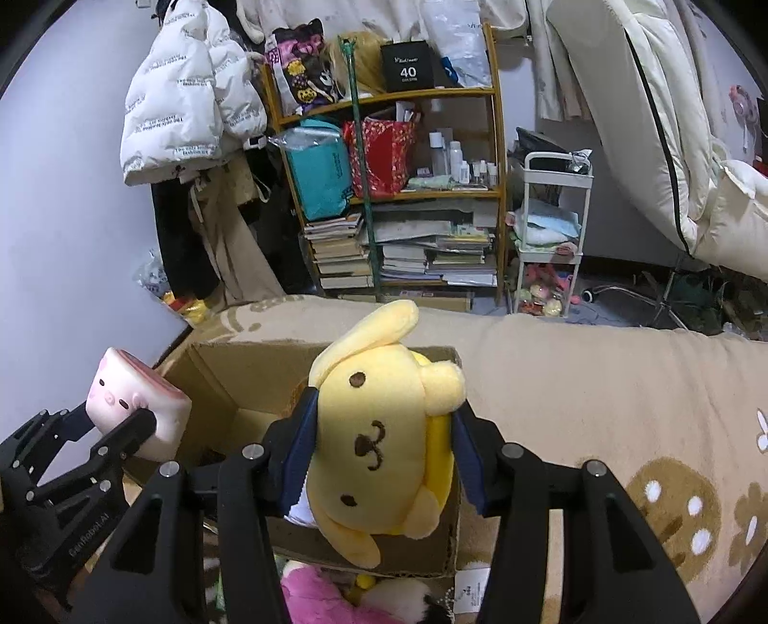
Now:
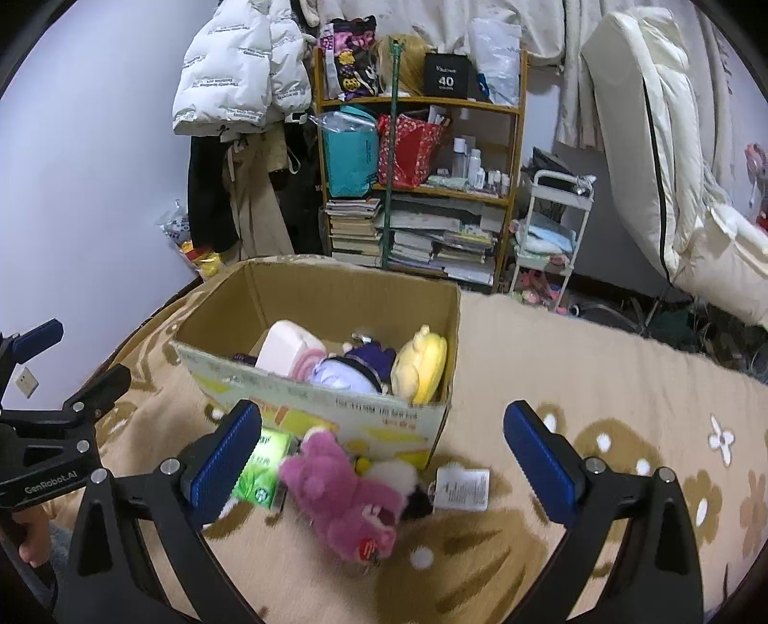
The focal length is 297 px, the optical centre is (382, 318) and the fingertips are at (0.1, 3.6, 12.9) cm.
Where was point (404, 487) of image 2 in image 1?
[411, 617]
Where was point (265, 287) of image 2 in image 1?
[217, 367]
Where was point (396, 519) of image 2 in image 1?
out of view
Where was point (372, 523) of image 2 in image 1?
out of view
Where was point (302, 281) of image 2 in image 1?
[254, 359]
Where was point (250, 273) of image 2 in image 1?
[197, 355]
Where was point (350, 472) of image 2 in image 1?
[341, 610]
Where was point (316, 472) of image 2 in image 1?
[300, 617]
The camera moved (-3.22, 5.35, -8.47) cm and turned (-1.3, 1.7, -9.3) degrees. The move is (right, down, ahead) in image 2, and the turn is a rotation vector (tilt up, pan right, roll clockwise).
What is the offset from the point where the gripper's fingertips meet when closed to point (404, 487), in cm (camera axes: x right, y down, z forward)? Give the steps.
Same point in image 1: (411, 617)
Lens distortion: too large to triangulate
Depth by eye ~ 20.2 cm
Right of the camera ~ 1.7 cm
Down from the camera ~ 13.1 cm
From the fingertips = (right, down, depth) - fingertips = (1.7, 13.1, 20.2) - (0.1, 3.6, 12.9) = (1.6, 9.5, 7.3) cm
Between the fingers? no
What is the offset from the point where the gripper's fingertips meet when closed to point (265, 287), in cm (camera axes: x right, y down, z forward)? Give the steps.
Same point in image 1: (217, 367)
Lens distortion: too large to triangulate
Depth by eye ~ 33.8 cm
Right of the camera ~ -14.3 cm
Down from the camera ~ -3.7 cm
From the fingertips = (right, down, depth) - fingertips = (-14.3, -3.7, 33.8) - (0.1, 3.6, 12.9) = (-14.4, -7.3, 20.9) cm
Between the fingers? no
